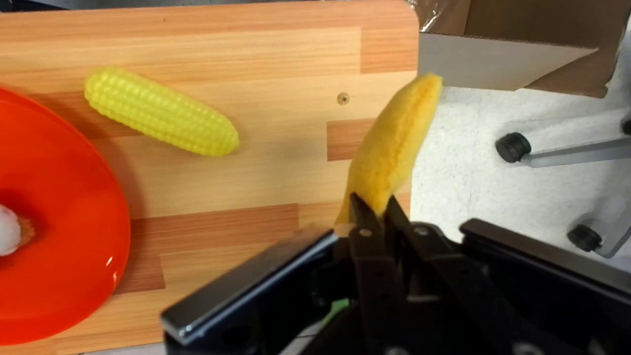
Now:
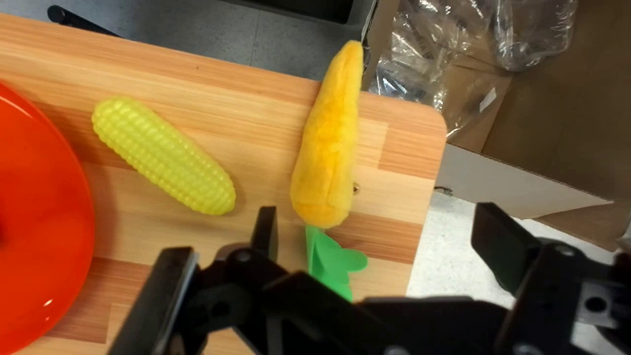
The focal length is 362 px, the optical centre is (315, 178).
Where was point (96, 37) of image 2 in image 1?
[58, 16]
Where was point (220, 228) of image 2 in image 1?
[231, 166]
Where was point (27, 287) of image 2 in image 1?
[85, 259]
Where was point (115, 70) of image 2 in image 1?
[88, 44]
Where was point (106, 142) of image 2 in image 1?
[106, 114]
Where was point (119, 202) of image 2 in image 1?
[136, 167]
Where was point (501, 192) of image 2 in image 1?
[489, 67]
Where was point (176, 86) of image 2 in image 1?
[150, 44]
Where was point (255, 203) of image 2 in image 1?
[257, 136]
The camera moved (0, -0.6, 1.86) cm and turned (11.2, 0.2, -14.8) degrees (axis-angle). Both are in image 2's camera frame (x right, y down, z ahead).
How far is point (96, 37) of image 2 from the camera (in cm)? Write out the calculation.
Match in image 1: (58, 16)
Lens distortion: small
Corrected for the turn = (58, 16) rotated by (-11.2, -0.2, 14.8) degrees = (114, 40)
Shift in x = 114 − 96 = 18 px
Pixels from centre = 114 − 315 = -201 px
Depth = (focal length × move right − pixels from centre × move ahead) / shift = (362 × 0 − (-201) × 1.86) / 18 = (0 − (-373.86)) / 18 = 373.86 / 18 = 20.8 cm
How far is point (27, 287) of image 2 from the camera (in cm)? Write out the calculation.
Match in image 1: (85, 259)
Lens distortion: small
Corrected for the turn = (85, 259) rotated by (-11.2, -0.2, 14.8) degrees = (49, 270)
Shift in x = 49 − 27 = 22 px
Pixels from centre = 49 − 315 = -266 px
Depth = (focal length × move right − pixels from centre × move ahead) / shift = (362 × 0 − (-266) × 1.86) / 22 = (0 − (-494.76)) / 22 = 494.76 / 22 = 22.5 cm
